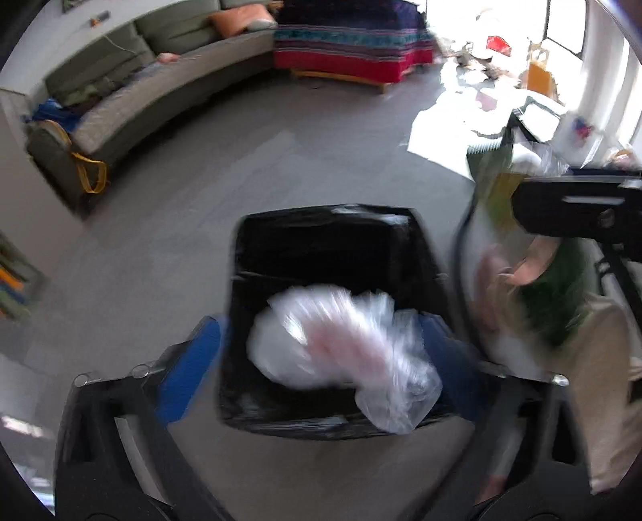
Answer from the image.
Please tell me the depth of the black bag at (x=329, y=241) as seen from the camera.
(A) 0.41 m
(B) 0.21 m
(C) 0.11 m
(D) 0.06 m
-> (A) 0.41 m
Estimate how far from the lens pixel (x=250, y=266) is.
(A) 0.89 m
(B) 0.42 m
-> (B) 0.42 m
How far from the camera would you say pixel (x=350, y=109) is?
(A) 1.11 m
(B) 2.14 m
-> (A) 1.11 m
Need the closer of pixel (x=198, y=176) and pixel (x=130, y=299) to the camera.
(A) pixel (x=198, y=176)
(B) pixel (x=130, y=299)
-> (B) pixel (x=130, y=299)
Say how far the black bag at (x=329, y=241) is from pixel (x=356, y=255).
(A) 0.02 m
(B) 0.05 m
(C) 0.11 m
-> (B) 0.05 m
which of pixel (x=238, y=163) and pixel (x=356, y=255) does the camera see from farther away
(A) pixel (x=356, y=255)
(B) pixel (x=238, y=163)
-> (B) pixel (x=238, y=163)
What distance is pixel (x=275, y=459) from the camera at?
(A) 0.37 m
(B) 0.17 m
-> (A) 0.37 m
